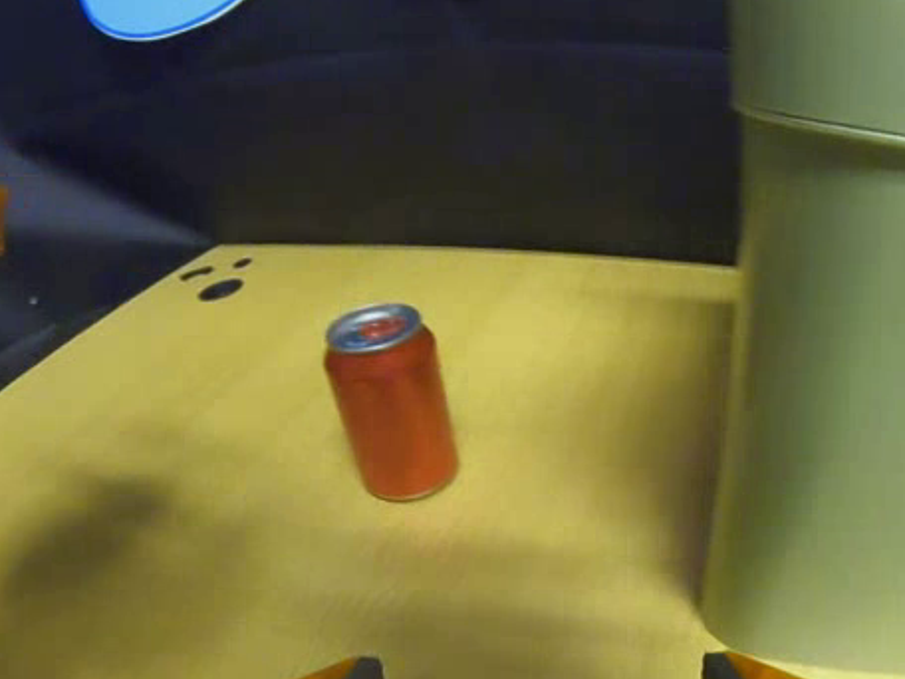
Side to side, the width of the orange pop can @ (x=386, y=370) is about 56 millimeters.
